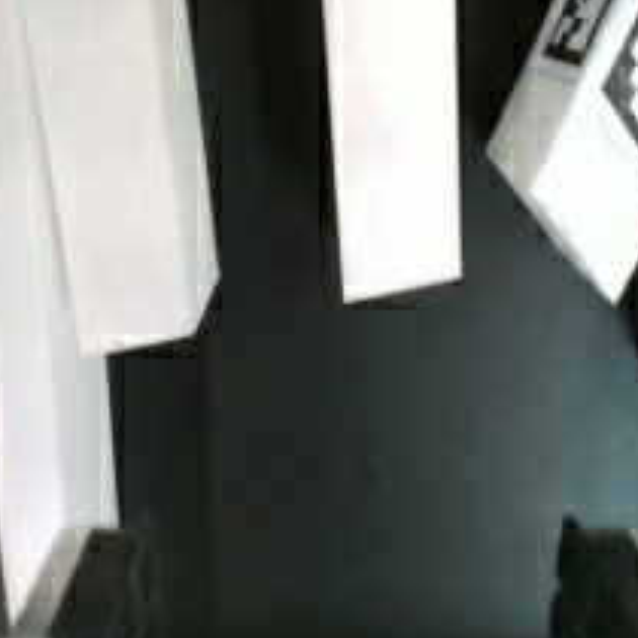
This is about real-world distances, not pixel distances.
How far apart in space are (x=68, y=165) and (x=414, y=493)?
120 mm

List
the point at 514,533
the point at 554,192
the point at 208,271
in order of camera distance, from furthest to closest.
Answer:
1. the point at 514,533
2. the point at 208,271
3. the point at 554,192

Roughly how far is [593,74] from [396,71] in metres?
0.046

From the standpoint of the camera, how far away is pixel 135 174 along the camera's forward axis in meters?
0.118

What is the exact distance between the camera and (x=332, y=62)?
4.43 inches

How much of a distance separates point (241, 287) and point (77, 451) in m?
0.058

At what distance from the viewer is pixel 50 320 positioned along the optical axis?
0.138m

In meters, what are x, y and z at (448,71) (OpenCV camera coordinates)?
(0.030, -0.033, 0.112)

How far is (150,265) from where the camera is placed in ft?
0.399

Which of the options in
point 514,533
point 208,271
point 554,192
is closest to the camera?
point 554,192

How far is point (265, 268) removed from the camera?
0.154m

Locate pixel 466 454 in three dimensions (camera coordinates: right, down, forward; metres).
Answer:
(0.050, 0.026, 0.164)

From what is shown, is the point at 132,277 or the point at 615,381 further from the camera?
the point at 615,381

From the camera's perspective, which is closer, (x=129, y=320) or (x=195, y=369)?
(x=129, y=320)

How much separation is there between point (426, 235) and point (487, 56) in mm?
45

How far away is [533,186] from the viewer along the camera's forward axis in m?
0.116

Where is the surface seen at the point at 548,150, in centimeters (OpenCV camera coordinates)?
(5.5, -2.3, 11.5)

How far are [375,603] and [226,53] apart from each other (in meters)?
0.117

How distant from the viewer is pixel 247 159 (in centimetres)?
14.8

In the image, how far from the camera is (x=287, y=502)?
169mm

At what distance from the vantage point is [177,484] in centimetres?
16.8

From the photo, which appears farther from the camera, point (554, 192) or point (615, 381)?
point (615, 381)
